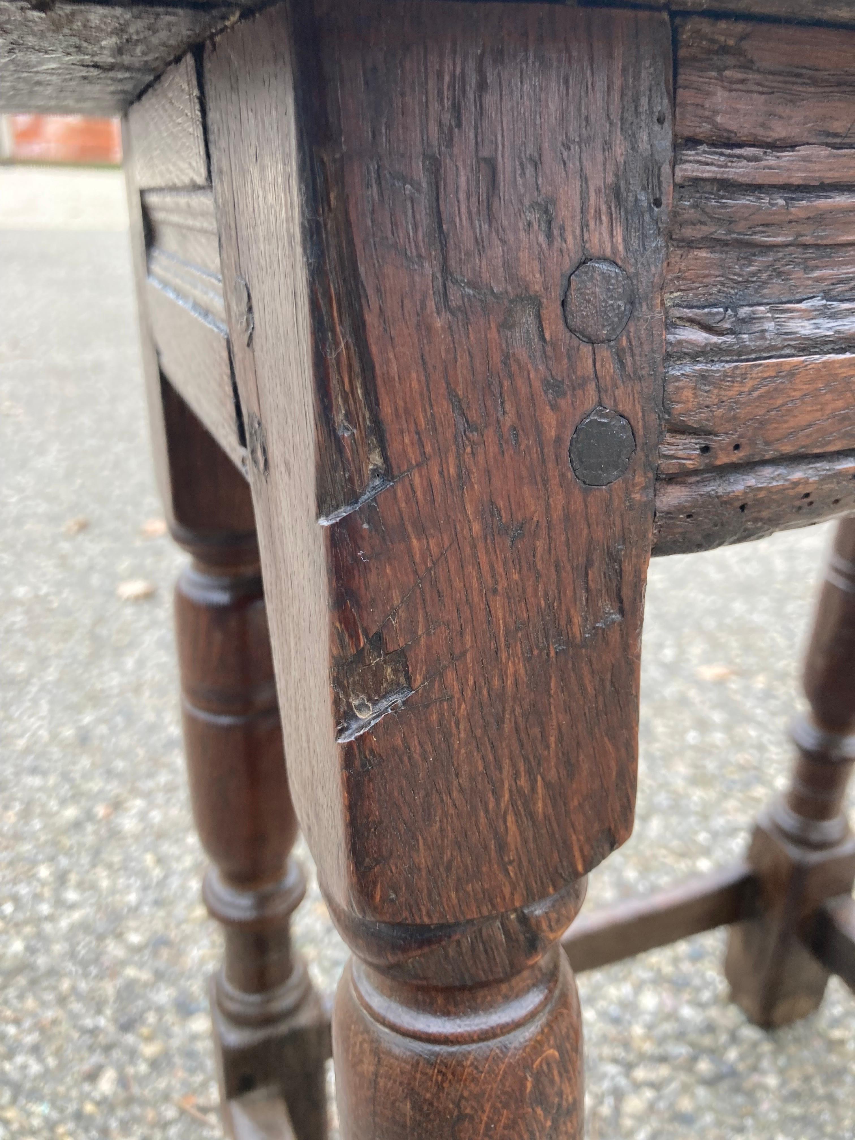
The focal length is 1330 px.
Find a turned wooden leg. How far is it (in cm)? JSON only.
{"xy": [235, 758], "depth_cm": 47.6}
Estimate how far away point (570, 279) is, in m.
0.271
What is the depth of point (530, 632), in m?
0.284
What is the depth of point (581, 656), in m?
0.290
